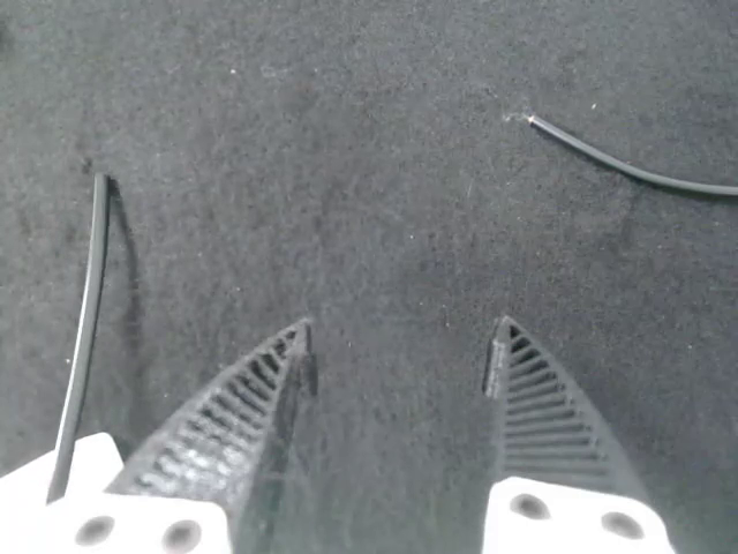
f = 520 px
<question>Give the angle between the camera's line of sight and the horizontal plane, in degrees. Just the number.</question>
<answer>77</answer>
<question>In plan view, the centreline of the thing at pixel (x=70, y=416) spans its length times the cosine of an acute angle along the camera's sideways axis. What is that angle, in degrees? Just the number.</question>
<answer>87</answer>
